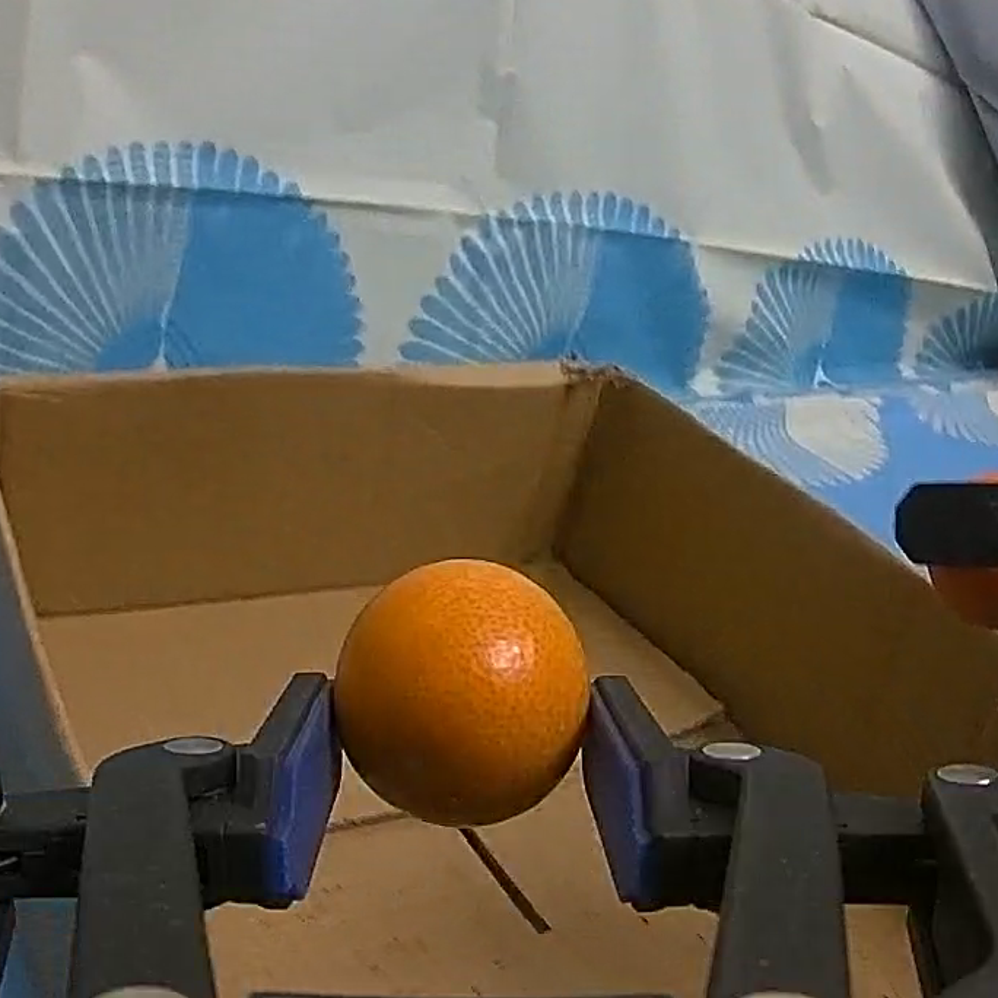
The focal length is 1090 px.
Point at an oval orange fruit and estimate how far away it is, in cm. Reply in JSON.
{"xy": [461, 671], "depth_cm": 13.5}
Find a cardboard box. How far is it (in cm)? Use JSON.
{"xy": [177, 540], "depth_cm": 42.1}
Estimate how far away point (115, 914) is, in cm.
7.2
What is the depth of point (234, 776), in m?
0.106
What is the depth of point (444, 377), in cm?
45.0
